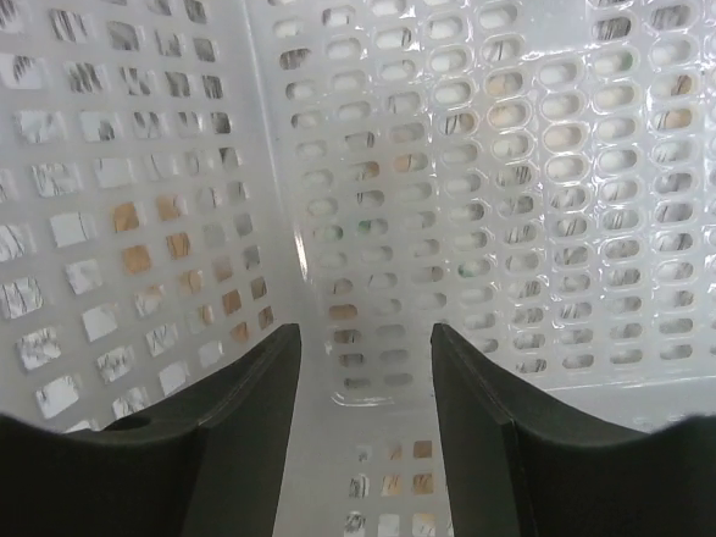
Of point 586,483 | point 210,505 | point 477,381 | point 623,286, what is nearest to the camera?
point 586,483

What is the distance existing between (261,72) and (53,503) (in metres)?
0.15

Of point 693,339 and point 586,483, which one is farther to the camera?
point 693,339

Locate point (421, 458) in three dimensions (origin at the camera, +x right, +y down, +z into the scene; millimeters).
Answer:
(25, 74, 184)

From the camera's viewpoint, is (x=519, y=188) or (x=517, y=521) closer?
(x=517, y=521)

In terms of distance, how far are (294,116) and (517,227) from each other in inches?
3.28

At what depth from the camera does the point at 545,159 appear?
0.499ft

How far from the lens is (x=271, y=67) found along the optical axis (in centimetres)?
15.9

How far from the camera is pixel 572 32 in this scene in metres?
0.14

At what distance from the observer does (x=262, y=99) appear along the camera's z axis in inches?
6.38

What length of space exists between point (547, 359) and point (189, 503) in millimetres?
131

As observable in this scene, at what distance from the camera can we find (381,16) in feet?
0.49

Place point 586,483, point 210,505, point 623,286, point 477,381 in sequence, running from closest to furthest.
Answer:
point 586,483 < point 210,505 < point 477,381 < point 623,286

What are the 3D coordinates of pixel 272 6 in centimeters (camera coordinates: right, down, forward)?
(-2.7, -8.4, 15.4)

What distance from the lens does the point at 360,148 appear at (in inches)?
6.33

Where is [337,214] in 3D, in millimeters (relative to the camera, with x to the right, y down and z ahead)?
(-7, -19, 167)

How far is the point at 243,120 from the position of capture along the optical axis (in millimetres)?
165

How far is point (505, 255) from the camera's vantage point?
15.5cm

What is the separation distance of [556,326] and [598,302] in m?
0.01

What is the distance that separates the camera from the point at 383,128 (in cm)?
15.8

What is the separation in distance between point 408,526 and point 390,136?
5.95 inches

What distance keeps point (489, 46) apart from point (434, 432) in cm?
13.6

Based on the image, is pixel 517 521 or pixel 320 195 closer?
pixel 517 521
